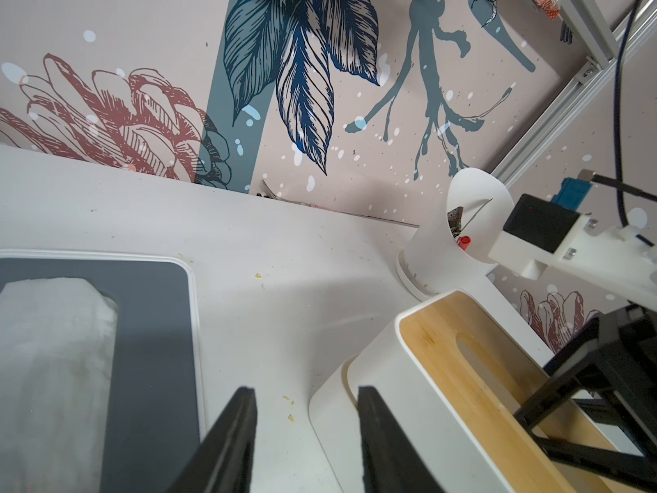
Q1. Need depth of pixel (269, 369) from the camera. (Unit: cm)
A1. 25.0 centimeters

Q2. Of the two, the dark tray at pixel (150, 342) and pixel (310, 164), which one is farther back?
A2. pixel (310, 164)

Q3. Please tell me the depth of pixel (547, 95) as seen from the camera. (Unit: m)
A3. 0.634 meters

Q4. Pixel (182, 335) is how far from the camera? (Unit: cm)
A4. 23.1 centimeters

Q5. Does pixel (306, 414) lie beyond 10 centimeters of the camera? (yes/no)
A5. yes

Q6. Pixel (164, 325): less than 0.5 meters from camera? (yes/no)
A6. yes

